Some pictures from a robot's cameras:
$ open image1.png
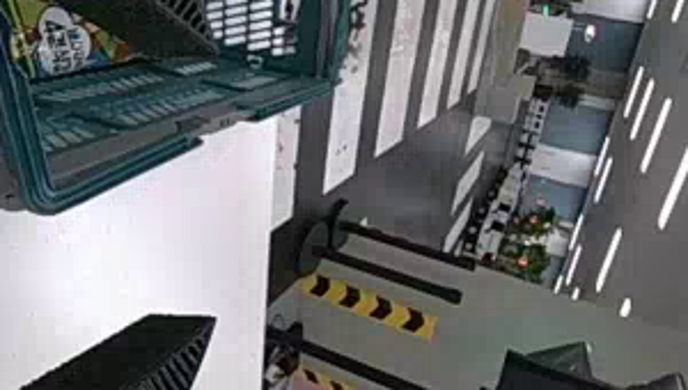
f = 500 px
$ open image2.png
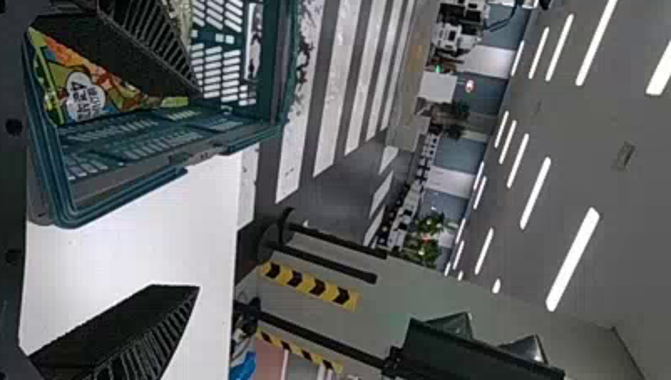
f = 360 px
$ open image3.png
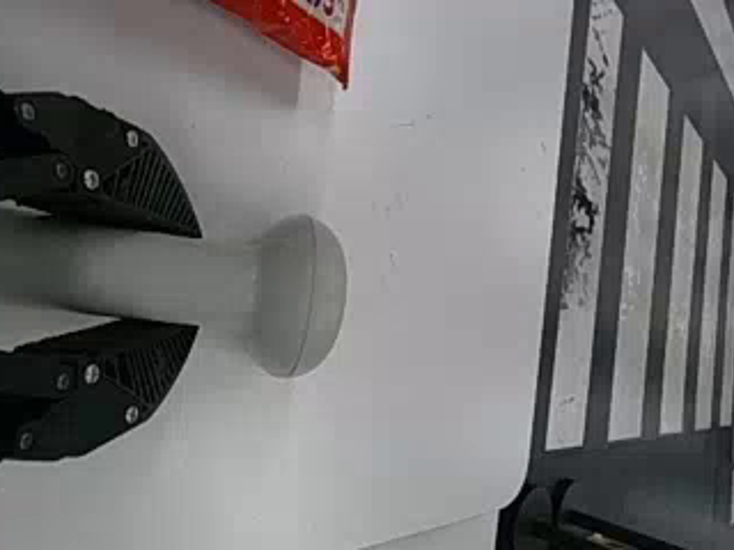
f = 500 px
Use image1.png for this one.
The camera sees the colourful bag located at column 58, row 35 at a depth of 1.1 ft.
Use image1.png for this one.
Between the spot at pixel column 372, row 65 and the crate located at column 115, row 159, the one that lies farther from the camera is the spot at pixel column 372, row 65.
